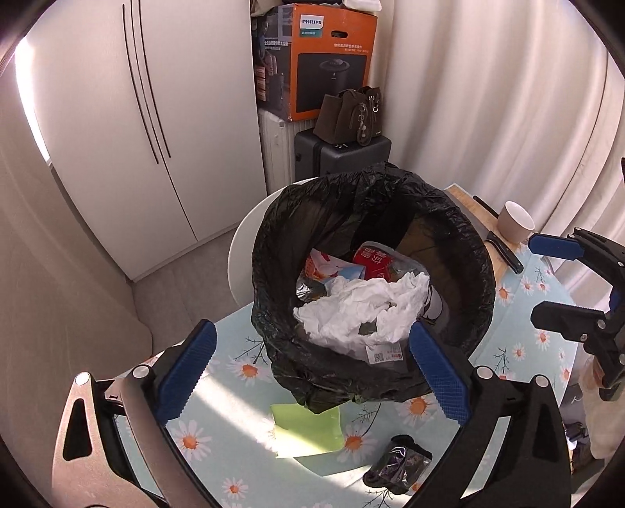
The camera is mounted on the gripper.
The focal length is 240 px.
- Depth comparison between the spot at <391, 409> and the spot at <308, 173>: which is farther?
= spot at <308, 173>
